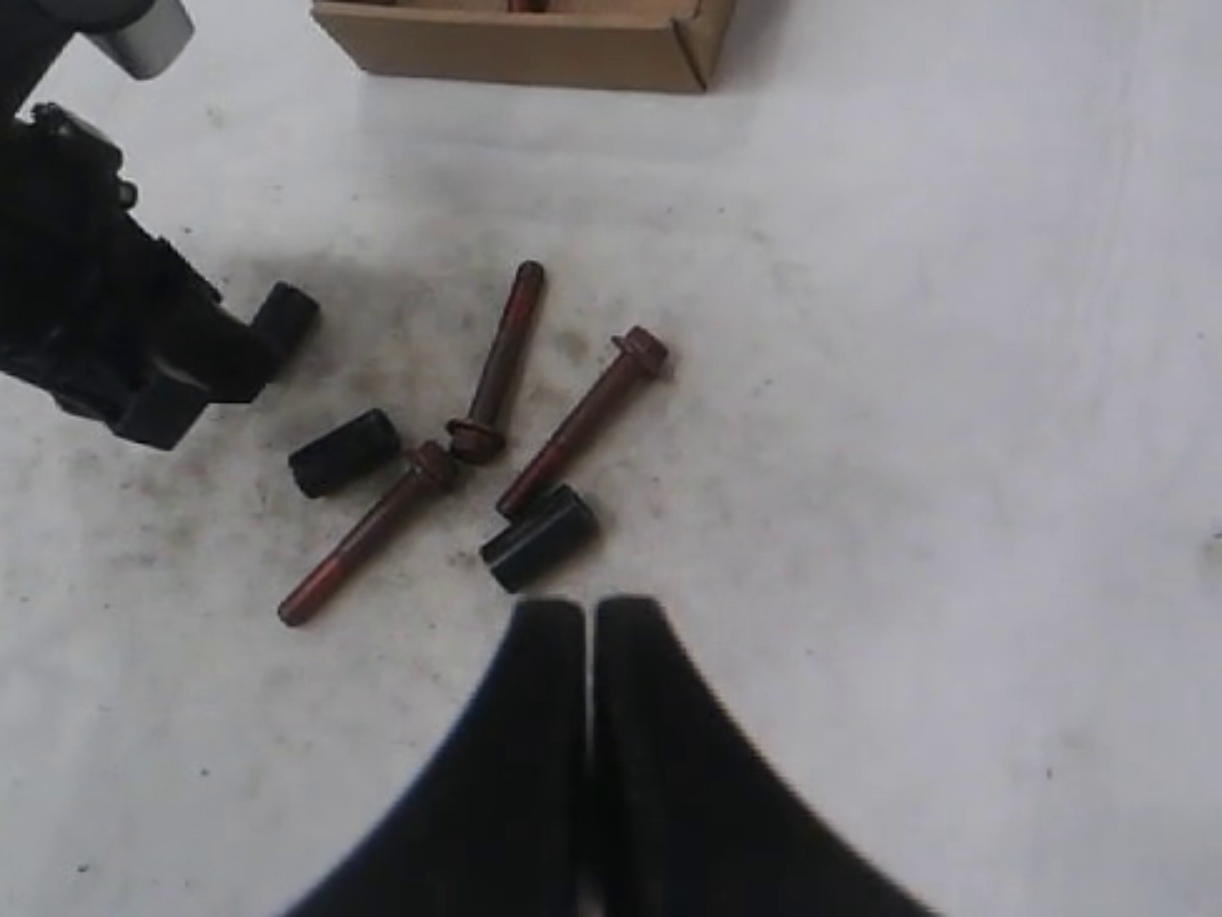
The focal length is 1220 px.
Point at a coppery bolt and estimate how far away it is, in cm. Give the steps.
Location: (644, 357)
Opposite edges: (501, 496), (655, 338)
Apparent size = √((655 − 501)² + (496 − 338)²) = 221 px
Physical size ≈ 7.1 cm
Distance = focal length × physical size / apparent size = 1220 × 7.1 / 221 = 39.2 cm
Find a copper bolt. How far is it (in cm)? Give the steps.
Location: (431, 474)
Opposite edges: (281, 620), (448, 453)
Apparent size = √((448 − 281)² + (620 − 453)²) = 236 px
Physical size ≈ 7.6 cm
Distance = focal length × physical size / apparent size = 1220 × 7.6 / 236 = 39.3 cm
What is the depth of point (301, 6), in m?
0.54
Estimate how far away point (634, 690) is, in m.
0.10
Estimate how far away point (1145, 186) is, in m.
0.38
